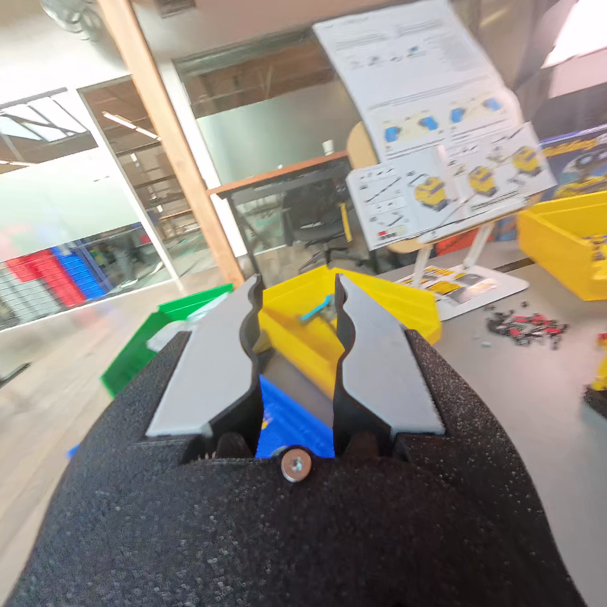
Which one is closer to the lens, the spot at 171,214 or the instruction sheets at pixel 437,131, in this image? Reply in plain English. Between the spot at 171,214 and the instruction sheets at pixel 437,131, the one closer to the camera is the instruction sheets at pixel 437,131.
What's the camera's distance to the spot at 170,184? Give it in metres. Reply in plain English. Relative to the camera, the spot at 170,184 sits at a depth of 3.884 m.
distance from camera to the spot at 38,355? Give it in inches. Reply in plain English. The depth of the spot at 38,355 is 109.1 in.
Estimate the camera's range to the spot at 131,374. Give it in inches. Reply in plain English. The depth of the spot at 131,374 is 19.2 in.
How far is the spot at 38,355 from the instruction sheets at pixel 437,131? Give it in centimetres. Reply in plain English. The distance separating the spot at 38,355 and the instruction sheets at pixel 437,131 is roughly 398.3 cm.
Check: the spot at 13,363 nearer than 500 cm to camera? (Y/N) Y
